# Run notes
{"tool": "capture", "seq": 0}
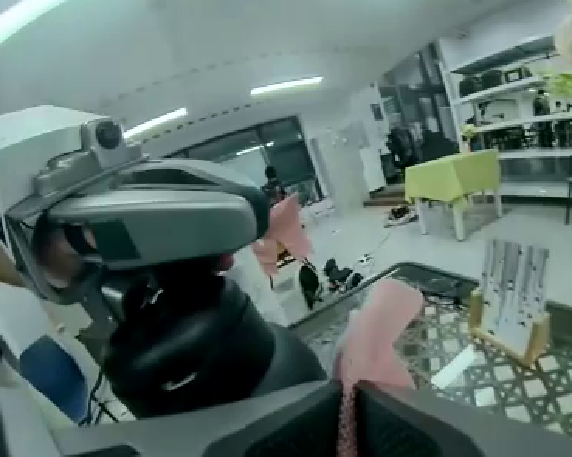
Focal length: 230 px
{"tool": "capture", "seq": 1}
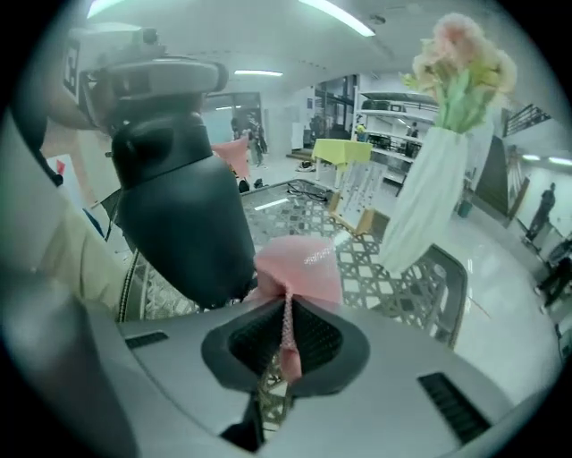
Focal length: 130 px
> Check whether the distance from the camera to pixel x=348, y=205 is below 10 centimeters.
no
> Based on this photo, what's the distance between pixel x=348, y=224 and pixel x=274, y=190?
31 centimeters
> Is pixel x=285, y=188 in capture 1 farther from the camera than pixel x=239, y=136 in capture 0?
no
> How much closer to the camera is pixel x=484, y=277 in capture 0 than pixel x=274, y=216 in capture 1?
15 centimeters
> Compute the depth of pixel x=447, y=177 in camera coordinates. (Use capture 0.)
165 centimeters
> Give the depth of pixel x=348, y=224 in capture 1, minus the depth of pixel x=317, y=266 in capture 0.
-238 centimeters
